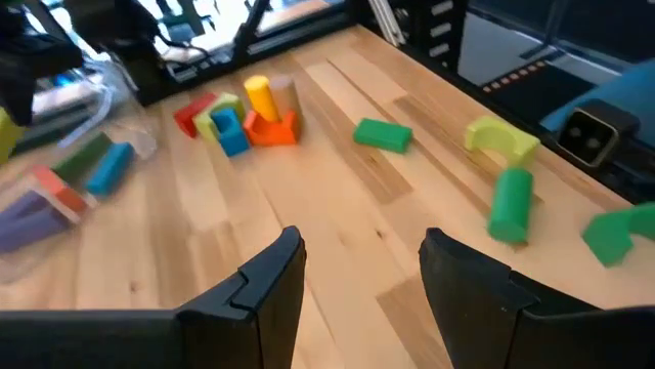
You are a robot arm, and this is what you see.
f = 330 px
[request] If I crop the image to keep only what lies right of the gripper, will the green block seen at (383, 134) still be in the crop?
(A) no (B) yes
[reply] (B)
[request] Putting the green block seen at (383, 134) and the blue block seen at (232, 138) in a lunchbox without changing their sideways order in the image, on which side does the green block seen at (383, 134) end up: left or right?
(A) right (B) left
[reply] (A)
